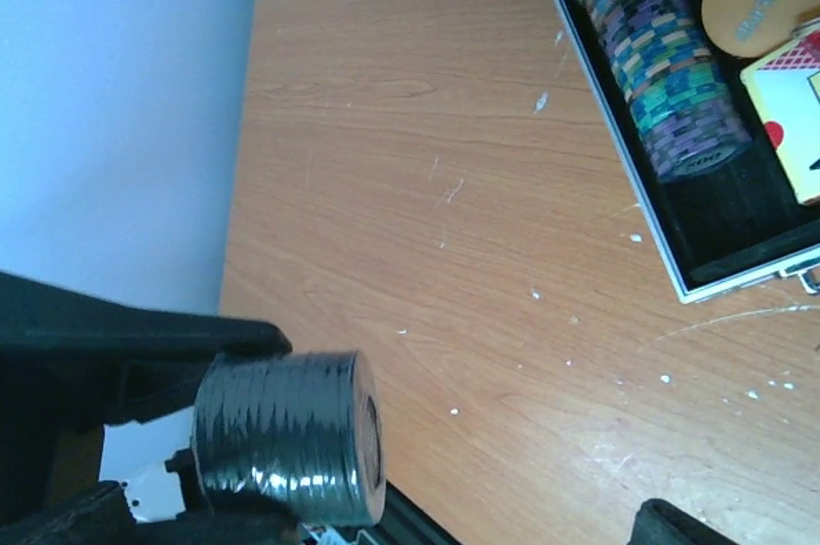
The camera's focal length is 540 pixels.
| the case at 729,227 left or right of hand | Right. |
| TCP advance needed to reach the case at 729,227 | 18 centimetres. |
